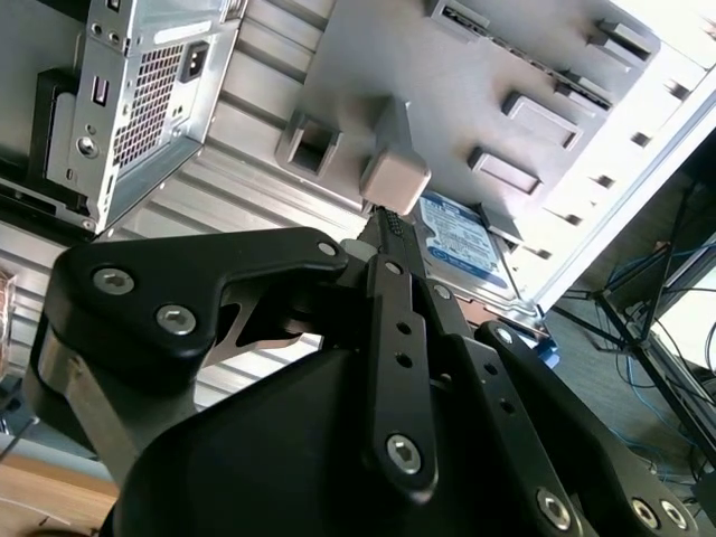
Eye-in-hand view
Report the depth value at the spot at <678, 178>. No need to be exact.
116 cm, roughly.
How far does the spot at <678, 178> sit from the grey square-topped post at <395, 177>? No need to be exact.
It's about 127 cm.
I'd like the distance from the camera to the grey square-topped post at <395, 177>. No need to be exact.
Close to 22 cm.
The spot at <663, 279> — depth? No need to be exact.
109 cm or so.
